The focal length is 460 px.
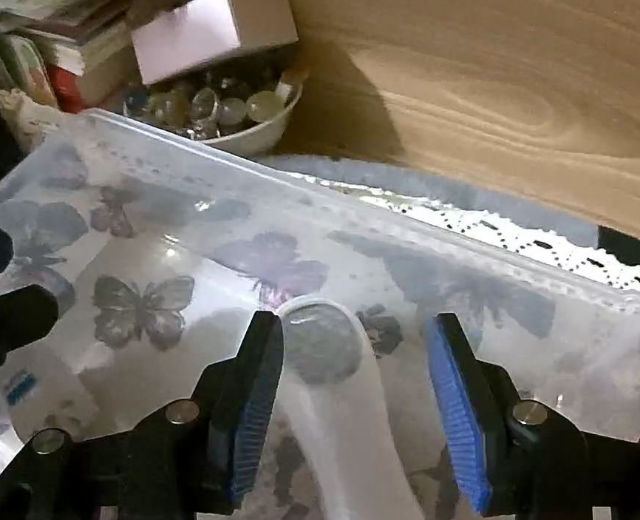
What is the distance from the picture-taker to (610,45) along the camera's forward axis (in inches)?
7.21

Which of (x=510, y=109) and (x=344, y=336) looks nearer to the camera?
(x=344, y=336)

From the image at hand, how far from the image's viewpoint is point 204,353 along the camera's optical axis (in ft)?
0.635

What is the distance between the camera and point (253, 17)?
209 mm

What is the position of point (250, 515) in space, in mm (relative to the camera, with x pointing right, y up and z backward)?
(-27, -97, -152)

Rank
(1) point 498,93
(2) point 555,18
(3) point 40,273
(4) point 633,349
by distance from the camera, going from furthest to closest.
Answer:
(1) point 498,93, (3) point 40,273, (2) point 555,18, (4) point 633,349

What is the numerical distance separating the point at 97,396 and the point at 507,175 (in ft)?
0.864

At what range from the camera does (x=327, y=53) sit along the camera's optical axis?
26.3 cm

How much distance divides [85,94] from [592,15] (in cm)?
28.0

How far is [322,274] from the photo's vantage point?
22.0 cm

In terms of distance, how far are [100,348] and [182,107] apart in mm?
132

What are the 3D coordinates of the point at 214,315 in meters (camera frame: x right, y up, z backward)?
(-0.049, -0.026, -0.206)

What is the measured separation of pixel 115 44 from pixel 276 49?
3.72 inches

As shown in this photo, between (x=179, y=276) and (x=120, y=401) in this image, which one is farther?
(x=179, y=276)

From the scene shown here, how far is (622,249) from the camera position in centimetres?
22.0

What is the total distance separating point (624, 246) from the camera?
0.222 meters

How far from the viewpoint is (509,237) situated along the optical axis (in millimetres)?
220
